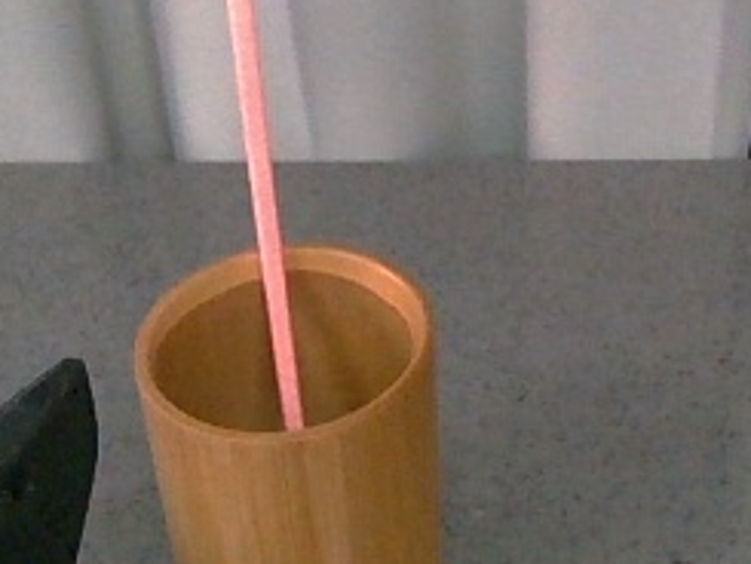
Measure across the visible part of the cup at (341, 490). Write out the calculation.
Actual size ≈ 7.5 cm
Endpoints: (163, 510), (437, 480)
Apparent size = √((437 - 163)² + (510 - 480)²) = 276 px
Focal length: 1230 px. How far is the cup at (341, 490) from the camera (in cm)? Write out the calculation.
Distance = focal length · actual size / apparent size = 1230 · 7.5 / 276 = 33.4 cm
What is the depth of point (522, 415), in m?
0.488
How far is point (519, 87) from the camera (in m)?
0.668
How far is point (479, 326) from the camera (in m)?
0.536
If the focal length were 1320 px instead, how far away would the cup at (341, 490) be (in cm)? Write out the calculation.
Distance = focal length · actual size / apparent size = 1320 · 7.5 / 276 = 35.9 cm
